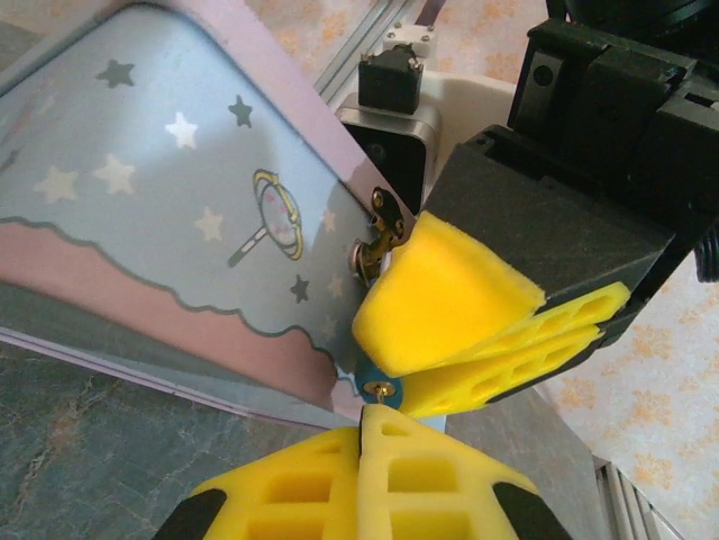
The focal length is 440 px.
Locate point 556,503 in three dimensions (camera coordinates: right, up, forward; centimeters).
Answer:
(20.0, -22.9, 43.2)

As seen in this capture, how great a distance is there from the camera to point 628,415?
628 mm

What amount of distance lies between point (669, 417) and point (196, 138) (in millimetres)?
741

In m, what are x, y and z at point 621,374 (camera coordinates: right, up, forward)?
(0.382, -0.147, 0.625)

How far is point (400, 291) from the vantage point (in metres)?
0.097

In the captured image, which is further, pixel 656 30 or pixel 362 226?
pixel 656 30

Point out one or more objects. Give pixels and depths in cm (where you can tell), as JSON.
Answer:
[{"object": "small magnifying glass", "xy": [270, 221]}, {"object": "padlock", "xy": [365, 384], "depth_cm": 10.5}, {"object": "tin box", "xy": [169, 224], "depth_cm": 7.4}]

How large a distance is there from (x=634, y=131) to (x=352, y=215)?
7.4 centimetres

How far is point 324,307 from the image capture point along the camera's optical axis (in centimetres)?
11.0

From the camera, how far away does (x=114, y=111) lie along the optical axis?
2.60 inches

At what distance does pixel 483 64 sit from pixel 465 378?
66.3 cm

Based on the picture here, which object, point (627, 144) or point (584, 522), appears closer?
point (627, 144)

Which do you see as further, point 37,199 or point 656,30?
point 656,30

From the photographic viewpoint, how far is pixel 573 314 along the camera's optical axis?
0.105m

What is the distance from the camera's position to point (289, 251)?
0.323ft

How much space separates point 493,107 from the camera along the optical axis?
0.160 metres

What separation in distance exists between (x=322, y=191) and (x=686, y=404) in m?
0.704

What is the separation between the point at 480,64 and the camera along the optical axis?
2.161 feet
